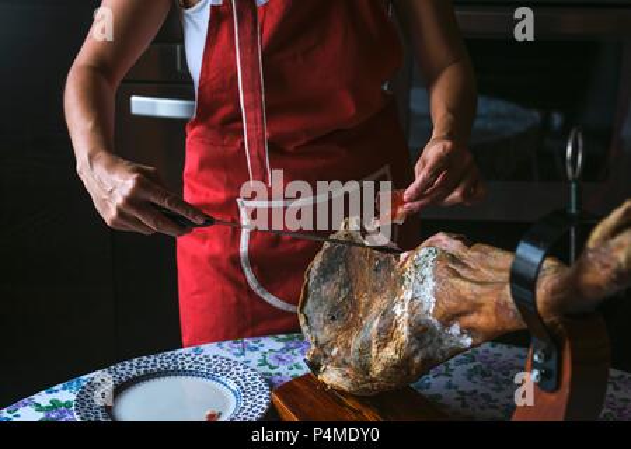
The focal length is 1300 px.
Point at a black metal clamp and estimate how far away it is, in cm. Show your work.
Location: (533, 270)
Edges: (533, 379), (572, 129)
Apparent size = √((572 − 533)² + (379 − 129)²) = 253 px
Actual size ≈ 25.4 cm
Distance from the camera = focal length × actual size ÷ apparent size = 1300 × 25.4 ÷ 253 = 130.5 cm
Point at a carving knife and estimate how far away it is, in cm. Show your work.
Location: (274, 232)
Edges: (156, 206), (403, 251)
Apparent size = √((403 − 156)² + (251 − 206)²) = 251 px
Actual size ≈ 31.7 cm
Distance from the camera = focal length × actual size ÷ apparent size = 1300 × 31.7 ÷ 251 = 164.2 cm
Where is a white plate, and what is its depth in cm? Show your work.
Location: (174, 390)
Edges: (77, 394), (268, 387)
Apparent size = √((268 − 77)² + (394 − 387)²) = 191 px
Actual size ≈ 23.7 cm
Distance from the camera = focal length × actual size ÷ apparent size = 1300 × 23.7 ÷ 191 = 161.3 cm
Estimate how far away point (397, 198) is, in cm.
174.8
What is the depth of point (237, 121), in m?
1.92
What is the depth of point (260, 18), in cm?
188.2
